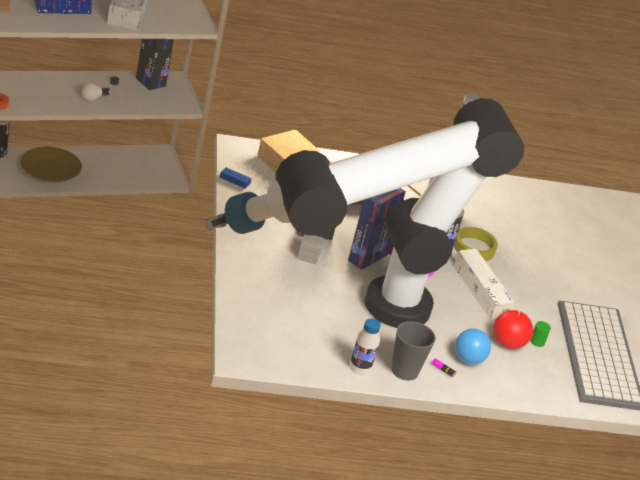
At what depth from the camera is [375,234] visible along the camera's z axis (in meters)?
3.12

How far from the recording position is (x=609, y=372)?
3023 mm

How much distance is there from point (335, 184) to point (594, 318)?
2.616 ft

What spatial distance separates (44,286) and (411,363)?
1.80 m

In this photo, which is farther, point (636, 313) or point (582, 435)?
point (582, 435)

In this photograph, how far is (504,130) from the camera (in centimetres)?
279.4

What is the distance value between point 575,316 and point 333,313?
0.51 metres

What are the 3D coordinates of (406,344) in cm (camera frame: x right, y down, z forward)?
(16.0, 19.4, 284.4)

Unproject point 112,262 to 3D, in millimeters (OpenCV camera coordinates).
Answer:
(-614, 67, 4545)

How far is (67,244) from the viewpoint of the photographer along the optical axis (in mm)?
4571

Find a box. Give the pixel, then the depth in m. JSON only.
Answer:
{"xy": [373, 229], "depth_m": 3.099}

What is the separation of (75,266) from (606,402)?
79.10 inches

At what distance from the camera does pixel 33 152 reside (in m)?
4.86

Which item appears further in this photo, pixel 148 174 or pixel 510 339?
pixel 148 174

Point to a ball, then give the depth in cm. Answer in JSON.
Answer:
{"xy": [473, 346], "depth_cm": 293.5}

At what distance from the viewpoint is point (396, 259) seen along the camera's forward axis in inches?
117.35

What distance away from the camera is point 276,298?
3.03m

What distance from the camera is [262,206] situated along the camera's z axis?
2.72m

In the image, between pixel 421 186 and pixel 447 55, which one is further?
pixel 447 55
